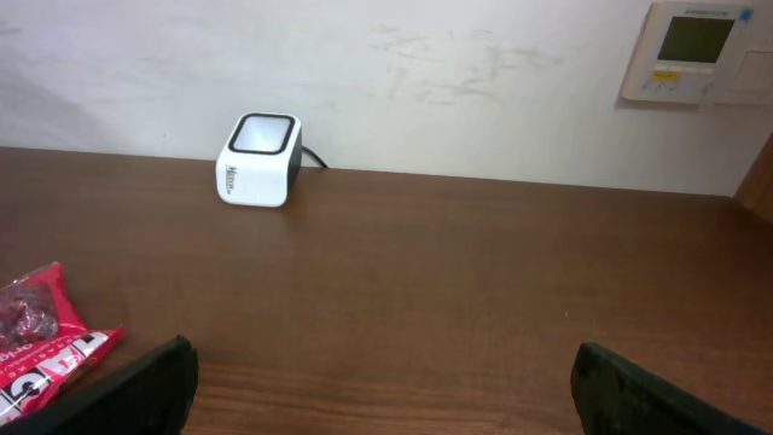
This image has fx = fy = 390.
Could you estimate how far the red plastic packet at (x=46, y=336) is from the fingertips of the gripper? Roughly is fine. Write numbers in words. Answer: Three hundred three millimetres.
